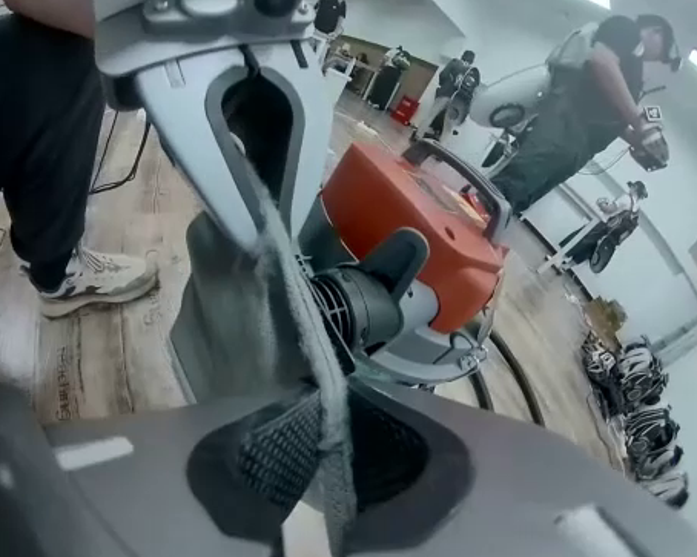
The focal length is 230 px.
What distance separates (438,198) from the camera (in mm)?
209

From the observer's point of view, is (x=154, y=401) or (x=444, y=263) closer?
(x=444, y=263)

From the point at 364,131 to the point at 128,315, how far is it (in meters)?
2.505

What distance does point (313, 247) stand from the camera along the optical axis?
0.745ft

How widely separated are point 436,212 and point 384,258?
0.068 meters

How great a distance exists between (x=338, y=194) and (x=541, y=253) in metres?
3.407

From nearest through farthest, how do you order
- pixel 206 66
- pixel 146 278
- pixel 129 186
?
pixel 206 66 < pixel 146 278 < pixel 129 186

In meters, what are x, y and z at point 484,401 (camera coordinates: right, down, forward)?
(0.425, 0.389, 0.631)

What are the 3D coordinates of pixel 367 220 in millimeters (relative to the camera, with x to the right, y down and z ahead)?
(16, -49, 190)

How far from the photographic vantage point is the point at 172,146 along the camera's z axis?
83mm

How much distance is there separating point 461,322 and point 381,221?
0.399ft

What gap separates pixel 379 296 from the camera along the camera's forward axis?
0.152m

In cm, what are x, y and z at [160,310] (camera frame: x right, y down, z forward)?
(-39.6, 7.4, 40.8)

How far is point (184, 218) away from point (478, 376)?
1.046 meters

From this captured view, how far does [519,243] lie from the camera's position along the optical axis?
2200 millimetres

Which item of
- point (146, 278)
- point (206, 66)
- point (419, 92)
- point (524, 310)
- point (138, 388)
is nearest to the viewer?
point (206, 66)

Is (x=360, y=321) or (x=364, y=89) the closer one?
(x=360, y=321)

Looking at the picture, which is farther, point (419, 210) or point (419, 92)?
point (419, 92)

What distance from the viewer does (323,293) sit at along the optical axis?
0.143 metres

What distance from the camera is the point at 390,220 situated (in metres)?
0.177

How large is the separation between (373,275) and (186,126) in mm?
140

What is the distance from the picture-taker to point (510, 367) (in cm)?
82.9

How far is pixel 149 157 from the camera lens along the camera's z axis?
2.099 feet
